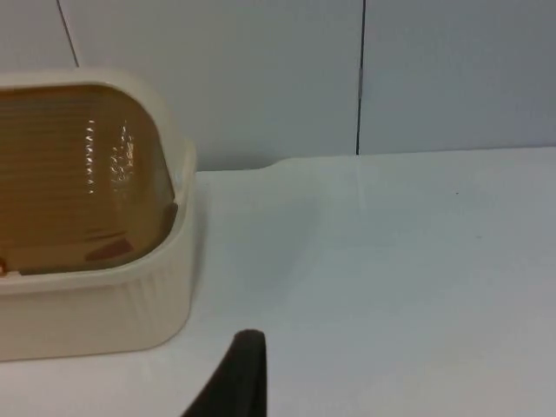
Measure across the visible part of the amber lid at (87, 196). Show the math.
Actual size ≈ 16.4 cm
Edge pixels: (87, 85), (87, 269)
Size in pixels = 269 - 85 = 184 px
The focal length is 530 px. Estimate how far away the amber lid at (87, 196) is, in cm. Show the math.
Distance from the camera = focal length × actual size / size in pixels = 530 × 16.4 / 184 = 47.2 cm
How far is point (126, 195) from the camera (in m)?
0.476
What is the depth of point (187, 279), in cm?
56.2
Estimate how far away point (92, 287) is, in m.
0.470
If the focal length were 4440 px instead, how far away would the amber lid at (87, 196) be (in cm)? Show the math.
Distance from the camera = focal length × actual size / size in pixels = 4440 × 16.4 / 184 = 395.7 cm
